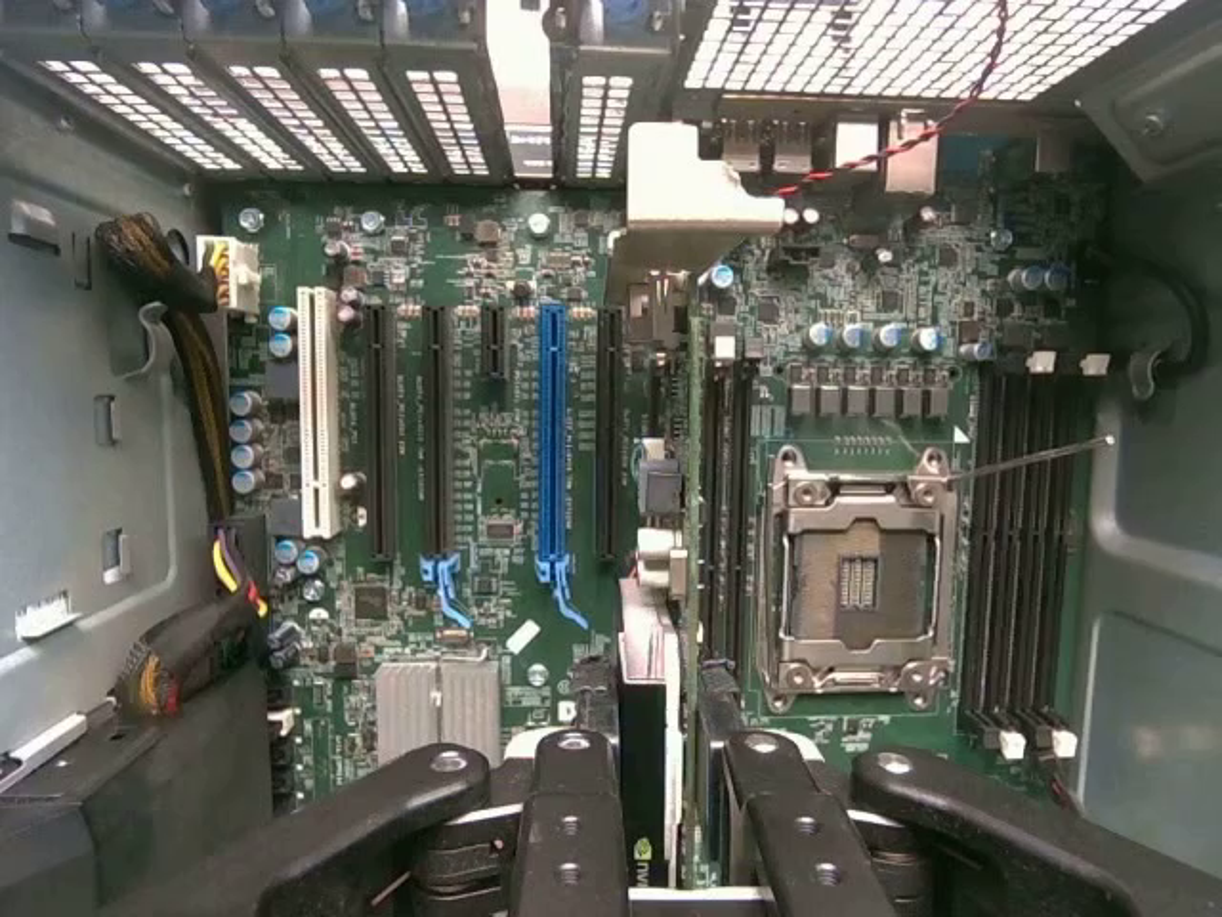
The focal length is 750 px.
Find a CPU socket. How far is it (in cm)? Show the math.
Position in the image: (860, 575)
Edges: (852, 692), (858, 475)
Apparent span = √((858 - 852)² + (692 - 475)²) = 217 px
Real span ≈ 8.4 cm
Depth = focal length · real span / apparent span = 750 · 8.4 / 217 = 29.0 cm
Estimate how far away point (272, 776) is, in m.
0.278
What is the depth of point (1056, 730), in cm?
28.2
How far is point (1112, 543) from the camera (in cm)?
28.1
